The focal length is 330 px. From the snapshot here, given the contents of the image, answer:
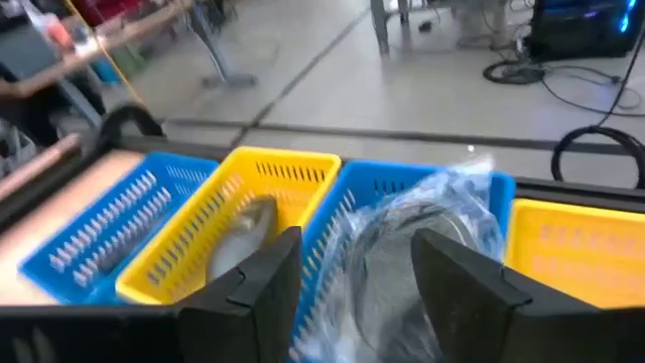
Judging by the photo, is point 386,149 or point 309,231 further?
point 386,149

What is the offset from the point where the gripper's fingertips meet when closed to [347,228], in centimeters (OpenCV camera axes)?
(0.6, 1.2, 10.9)

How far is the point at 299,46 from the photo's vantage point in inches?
118.42

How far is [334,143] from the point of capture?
1.805m

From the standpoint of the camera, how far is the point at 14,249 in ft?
1.294

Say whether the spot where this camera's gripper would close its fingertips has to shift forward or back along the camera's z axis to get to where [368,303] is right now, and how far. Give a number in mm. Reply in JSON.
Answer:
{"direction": "forward", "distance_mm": 71}

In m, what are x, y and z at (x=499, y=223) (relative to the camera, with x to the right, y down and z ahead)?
(0.098, 0.023, 0.181)

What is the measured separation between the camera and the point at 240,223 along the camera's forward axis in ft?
0.887

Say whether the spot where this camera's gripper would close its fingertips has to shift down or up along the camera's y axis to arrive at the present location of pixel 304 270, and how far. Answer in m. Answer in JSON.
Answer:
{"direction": "down", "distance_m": 0.036}

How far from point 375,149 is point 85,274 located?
1.479 metres

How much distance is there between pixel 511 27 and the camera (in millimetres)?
2139

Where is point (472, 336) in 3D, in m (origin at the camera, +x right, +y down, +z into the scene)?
(0.033, 0.033, 0.071)

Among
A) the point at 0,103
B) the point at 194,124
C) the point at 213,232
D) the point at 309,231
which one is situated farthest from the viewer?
the point at 194,124

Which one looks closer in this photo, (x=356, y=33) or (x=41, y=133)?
(x=41, y=133)

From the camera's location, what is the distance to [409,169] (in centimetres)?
23.1

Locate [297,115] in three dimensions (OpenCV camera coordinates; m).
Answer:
(-0.163, -0.437, 2.123)

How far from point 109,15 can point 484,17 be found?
8.177 ft

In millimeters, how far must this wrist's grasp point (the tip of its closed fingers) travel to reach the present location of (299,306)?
101

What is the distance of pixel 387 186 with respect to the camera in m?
0.244

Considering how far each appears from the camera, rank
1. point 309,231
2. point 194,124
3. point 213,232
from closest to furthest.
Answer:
point 309,231 < point 213,232 < point 194,124

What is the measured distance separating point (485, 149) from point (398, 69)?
1.009 metres

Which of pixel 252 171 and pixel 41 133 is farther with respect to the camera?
pixel 41 133

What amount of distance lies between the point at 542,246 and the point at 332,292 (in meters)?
0.129

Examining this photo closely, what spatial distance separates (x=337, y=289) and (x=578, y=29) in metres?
2.173

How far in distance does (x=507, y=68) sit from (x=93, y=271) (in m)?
2.144

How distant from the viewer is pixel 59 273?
28.3cm

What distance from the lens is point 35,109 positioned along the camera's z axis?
1670 mm
